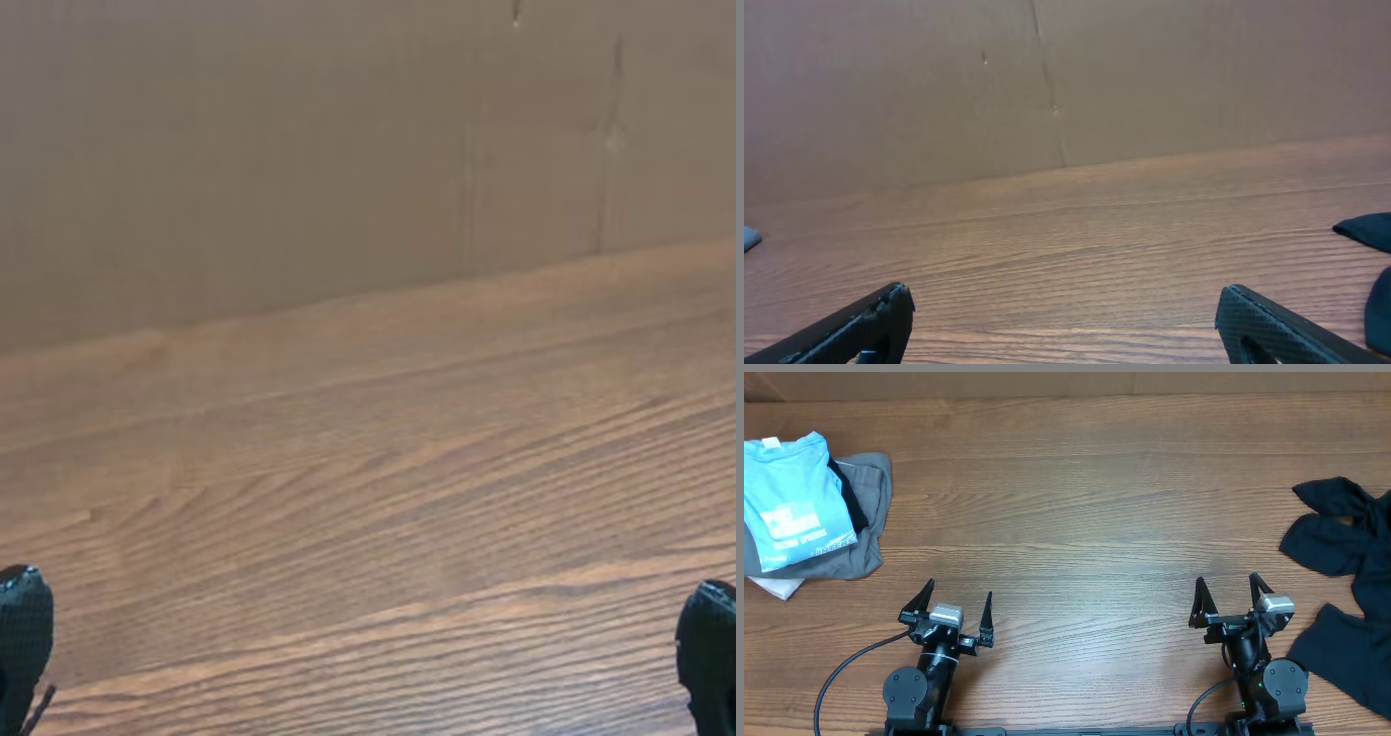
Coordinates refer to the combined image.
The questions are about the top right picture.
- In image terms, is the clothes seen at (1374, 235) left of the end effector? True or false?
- false
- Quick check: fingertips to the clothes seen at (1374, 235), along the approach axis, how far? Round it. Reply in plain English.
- To be level with the clothes seen at (1374, 235), the gripper must still advance 0.21 metres.
